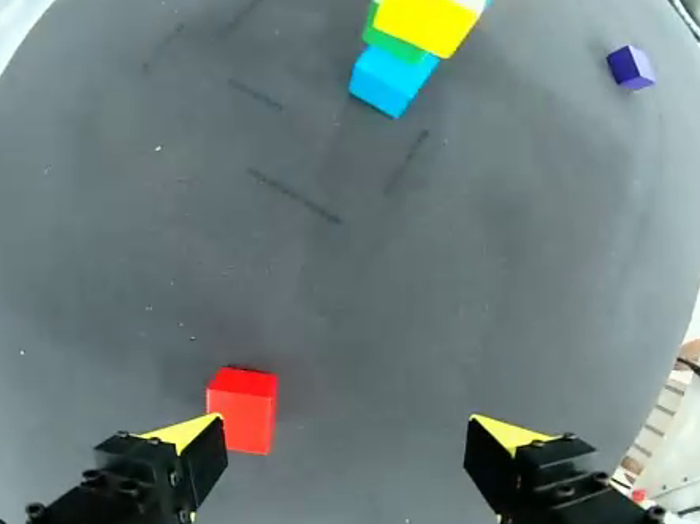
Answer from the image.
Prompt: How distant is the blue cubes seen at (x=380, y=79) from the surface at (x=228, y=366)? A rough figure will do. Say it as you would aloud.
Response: Six inches

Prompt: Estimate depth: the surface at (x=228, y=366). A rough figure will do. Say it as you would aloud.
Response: Six inches

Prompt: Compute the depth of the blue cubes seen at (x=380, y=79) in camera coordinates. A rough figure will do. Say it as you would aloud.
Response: Five inches

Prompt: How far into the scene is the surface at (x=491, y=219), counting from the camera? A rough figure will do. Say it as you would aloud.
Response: Seven inches

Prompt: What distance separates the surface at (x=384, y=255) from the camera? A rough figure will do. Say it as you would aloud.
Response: Seven inches

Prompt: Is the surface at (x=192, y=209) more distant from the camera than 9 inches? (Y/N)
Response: N

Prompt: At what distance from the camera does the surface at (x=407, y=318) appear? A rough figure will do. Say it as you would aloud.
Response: Seven inches

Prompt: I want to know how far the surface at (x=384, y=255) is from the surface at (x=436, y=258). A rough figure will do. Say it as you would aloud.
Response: One inch

